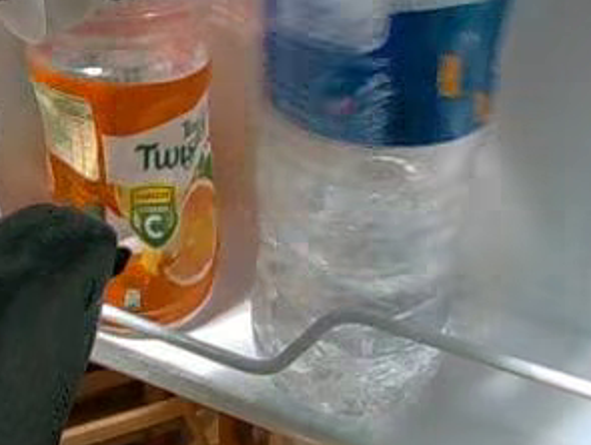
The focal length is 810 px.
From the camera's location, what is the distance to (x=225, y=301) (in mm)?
293

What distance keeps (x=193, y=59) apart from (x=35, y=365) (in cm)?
16.7

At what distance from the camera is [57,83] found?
22.9 centimetres

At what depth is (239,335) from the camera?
0.281 m

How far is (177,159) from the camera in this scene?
0.245 meters

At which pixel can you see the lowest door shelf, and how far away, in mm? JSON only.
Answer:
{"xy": [511, 431], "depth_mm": 238}

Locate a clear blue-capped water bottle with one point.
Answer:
(369,179)

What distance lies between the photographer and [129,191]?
246mm

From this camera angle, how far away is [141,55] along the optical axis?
0.736 ft

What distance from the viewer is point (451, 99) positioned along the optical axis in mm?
198

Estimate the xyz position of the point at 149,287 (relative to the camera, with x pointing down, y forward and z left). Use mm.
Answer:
(21, 267, 47)

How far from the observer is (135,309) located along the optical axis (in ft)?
0.886

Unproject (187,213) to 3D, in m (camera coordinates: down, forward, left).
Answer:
(-0.003, 0.257, 0.034)

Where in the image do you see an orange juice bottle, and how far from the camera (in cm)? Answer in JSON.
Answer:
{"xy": [133, 171], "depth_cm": 24.2}

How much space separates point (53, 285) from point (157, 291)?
186mm
